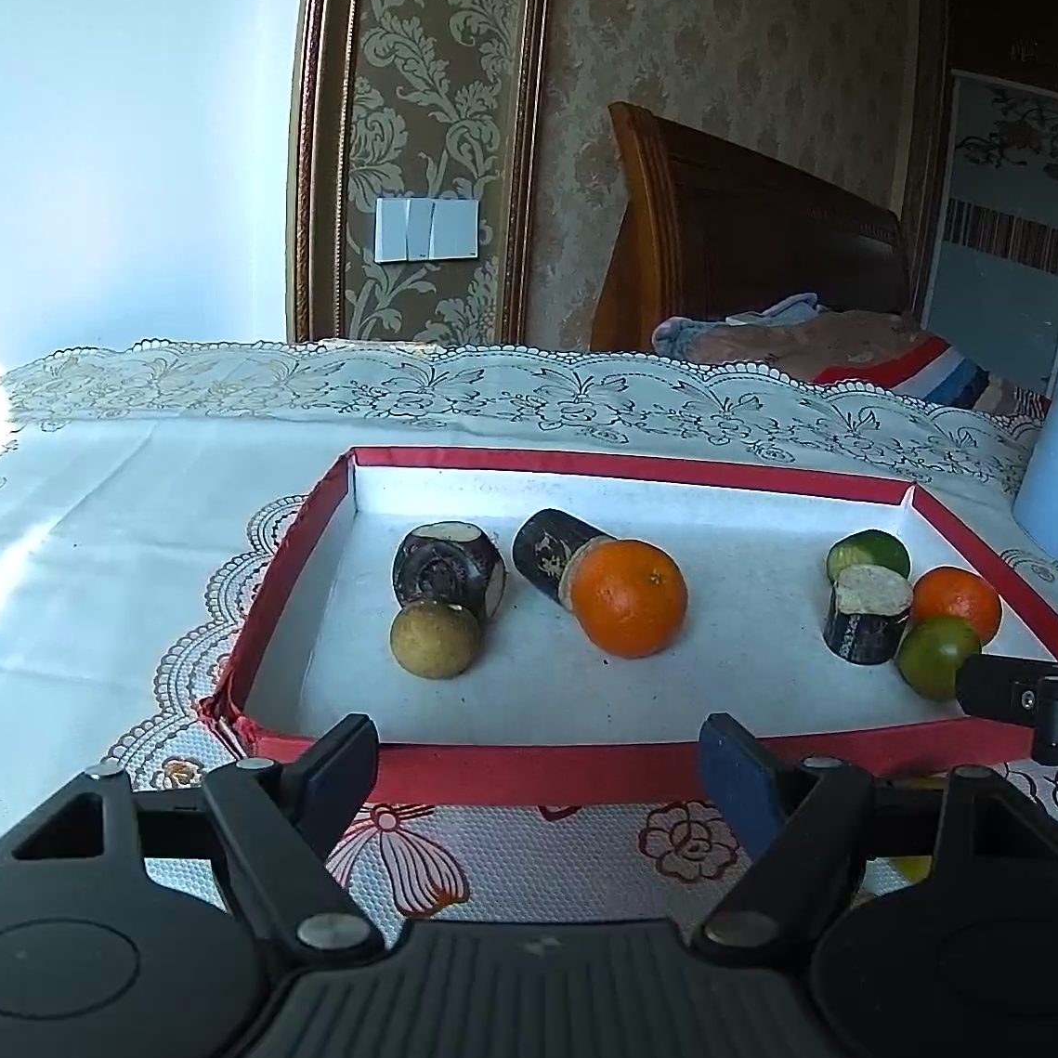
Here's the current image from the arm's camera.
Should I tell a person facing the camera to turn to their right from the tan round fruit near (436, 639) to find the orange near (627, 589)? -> No
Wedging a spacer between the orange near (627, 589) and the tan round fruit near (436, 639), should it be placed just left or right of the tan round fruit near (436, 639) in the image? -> Right
